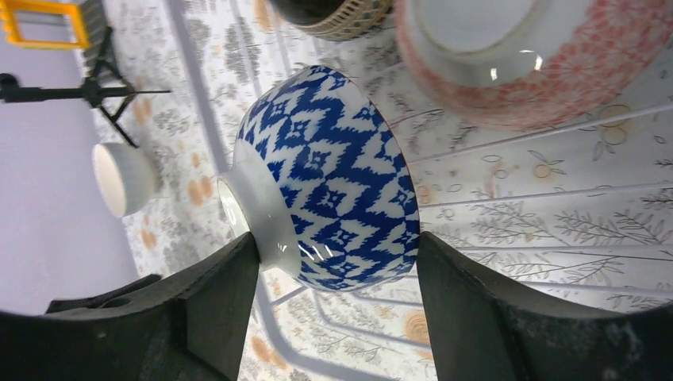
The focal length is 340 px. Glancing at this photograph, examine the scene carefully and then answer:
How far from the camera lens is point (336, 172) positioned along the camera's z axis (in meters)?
0.11

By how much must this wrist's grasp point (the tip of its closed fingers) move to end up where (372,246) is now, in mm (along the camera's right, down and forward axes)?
(12, 0, -27)

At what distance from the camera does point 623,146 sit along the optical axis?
6.67 inches

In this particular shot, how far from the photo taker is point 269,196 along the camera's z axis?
123 millimetres

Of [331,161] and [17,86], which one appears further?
[17,86]

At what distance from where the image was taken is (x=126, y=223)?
741 mm

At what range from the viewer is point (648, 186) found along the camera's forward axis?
0.17 meters

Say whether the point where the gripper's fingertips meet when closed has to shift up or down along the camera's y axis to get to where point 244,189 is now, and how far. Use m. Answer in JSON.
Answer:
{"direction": "up", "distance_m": 0.020}

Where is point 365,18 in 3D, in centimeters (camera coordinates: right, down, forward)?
(1.5, -10.1, 19.6)

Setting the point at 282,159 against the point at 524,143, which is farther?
the point at 524,143

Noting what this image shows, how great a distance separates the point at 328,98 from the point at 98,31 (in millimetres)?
620

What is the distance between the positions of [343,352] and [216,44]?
354mm

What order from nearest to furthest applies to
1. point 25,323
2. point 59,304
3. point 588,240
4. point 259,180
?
point 25,323
point 259,180
point 588,240
point 59,304

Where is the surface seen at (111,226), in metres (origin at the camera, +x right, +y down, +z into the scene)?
(-0.520, 0.073, 0.775)

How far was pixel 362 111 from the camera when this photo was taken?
4.52 inches

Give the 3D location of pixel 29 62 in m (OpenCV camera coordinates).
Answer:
(-0.599, -0.256, 0.657)

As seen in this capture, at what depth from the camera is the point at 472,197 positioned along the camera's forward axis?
227mm

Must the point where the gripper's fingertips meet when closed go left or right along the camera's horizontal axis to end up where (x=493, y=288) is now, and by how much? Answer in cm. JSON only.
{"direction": "right", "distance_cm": 3.7}

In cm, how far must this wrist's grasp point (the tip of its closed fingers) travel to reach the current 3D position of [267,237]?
3.4

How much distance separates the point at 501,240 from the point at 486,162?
0.05 metres

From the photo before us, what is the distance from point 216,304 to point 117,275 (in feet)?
2.83

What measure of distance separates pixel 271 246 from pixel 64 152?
79.9cm

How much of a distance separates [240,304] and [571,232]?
7.26 inches

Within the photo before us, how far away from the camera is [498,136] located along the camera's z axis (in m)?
0.21

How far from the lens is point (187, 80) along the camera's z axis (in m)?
0.42

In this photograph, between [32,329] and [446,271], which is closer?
[32,329]

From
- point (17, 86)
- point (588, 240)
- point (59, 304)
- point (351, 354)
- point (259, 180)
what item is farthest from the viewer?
point (17, 86)
